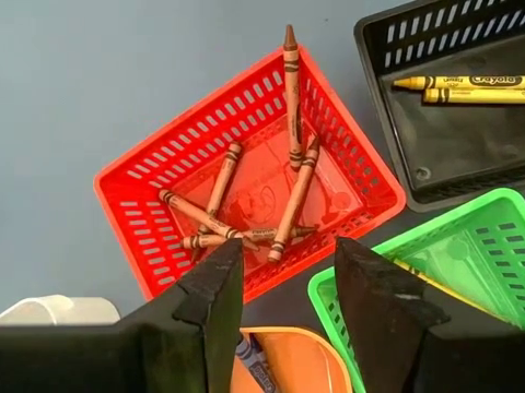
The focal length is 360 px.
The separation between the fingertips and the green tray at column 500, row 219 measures 14 centimeters.
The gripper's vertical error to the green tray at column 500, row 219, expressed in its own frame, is 2 centimeters down.
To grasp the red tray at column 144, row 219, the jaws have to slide left.
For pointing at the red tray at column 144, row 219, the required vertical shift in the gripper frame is down.
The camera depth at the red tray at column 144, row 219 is 24 centimeters.
